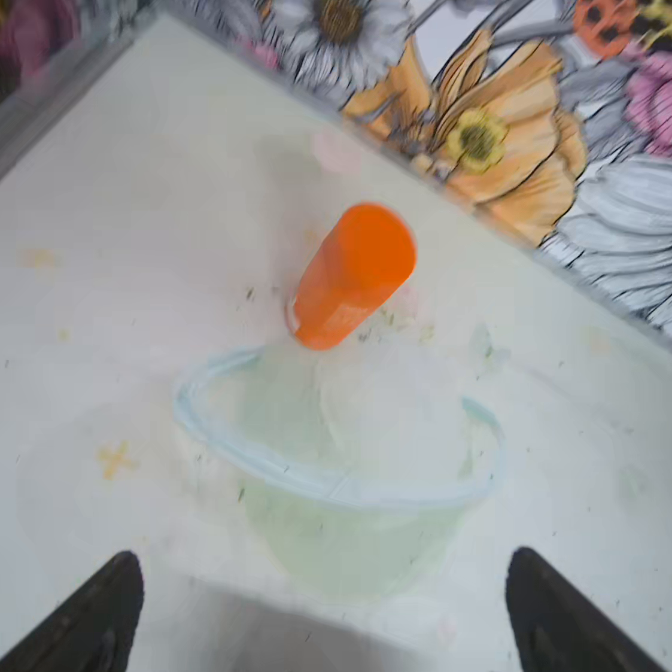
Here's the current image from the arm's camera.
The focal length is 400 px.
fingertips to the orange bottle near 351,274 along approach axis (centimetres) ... 15.6
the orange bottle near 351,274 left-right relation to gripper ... right
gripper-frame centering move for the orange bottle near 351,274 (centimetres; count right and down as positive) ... [1.6, -2.0]
